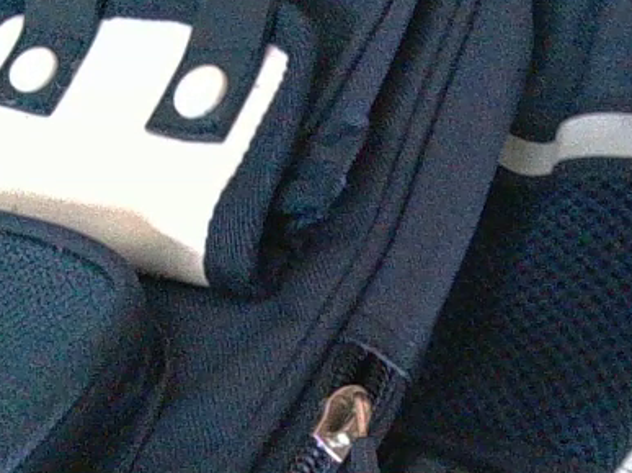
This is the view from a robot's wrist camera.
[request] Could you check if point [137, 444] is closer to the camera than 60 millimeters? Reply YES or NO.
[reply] NO.
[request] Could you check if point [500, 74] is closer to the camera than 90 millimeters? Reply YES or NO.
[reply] NO.
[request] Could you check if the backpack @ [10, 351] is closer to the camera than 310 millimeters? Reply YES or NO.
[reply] YES.
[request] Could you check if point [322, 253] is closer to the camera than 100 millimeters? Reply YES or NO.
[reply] NO.
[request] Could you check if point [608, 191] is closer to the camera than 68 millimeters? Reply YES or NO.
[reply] NO.
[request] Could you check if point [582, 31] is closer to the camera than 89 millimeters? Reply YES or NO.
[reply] NO.
